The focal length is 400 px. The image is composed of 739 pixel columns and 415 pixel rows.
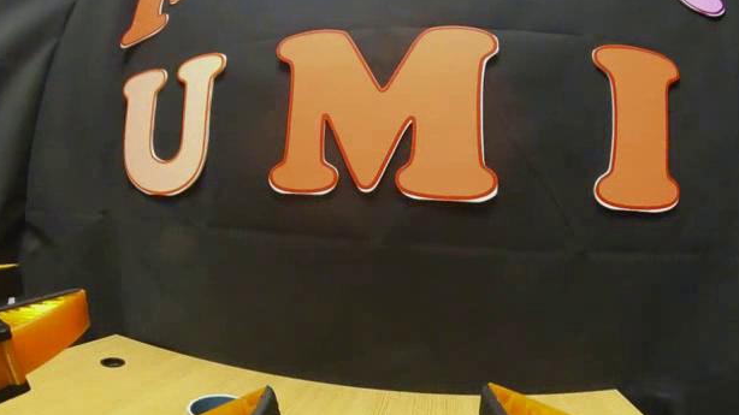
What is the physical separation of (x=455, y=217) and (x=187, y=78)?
0.591 m

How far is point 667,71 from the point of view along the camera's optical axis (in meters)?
0.448

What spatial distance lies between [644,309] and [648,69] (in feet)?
1.451

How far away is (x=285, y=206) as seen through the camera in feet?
2.051

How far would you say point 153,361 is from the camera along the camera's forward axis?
0.615 meters

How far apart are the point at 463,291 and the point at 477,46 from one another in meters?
0.432

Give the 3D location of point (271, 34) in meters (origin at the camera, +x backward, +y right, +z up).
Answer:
(-0.625, -0.179, 0.362)

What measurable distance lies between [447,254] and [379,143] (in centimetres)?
21.5

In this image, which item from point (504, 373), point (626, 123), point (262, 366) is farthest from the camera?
point (262, 366)

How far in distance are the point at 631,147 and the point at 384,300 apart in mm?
473

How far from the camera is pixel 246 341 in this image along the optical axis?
0.657 metres

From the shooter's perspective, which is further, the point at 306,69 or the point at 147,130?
the point at 147,130

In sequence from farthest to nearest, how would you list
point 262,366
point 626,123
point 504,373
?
point 262,366
point 504,373
point 626,123

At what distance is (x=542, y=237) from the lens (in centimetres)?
52.6

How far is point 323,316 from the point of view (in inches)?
24.38

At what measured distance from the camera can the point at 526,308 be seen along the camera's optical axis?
21.27 inches

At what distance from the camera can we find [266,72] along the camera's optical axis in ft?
2.047

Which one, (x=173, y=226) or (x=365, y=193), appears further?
(x=173, y=226)

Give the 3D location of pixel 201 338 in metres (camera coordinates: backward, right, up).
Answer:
(-0.678, -0.339, -0.293)

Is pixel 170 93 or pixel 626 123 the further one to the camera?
pixel 170 93

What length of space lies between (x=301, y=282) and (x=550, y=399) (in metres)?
0.487

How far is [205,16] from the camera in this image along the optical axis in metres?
0.667

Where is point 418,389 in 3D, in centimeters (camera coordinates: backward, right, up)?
(-58.8, 8.3, -35.1)
